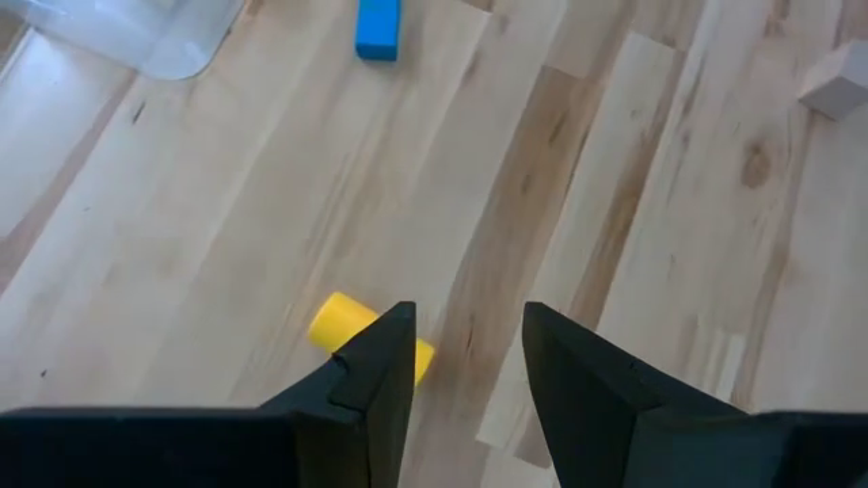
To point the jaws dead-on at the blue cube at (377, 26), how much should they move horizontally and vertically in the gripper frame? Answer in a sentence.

It needs 2 in left and 4 in up.

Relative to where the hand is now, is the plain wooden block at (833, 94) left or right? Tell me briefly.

Right, that's it.

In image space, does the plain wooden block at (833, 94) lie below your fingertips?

No.

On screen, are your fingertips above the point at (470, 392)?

Yes.

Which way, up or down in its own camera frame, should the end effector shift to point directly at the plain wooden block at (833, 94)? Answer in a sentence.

Shift up.

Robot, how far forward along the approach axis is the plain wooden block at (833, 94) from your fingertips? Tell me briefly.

8 in forward.

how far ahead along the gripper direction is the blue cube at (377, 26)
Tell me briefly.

Roughly 8 in ahead of the tips.

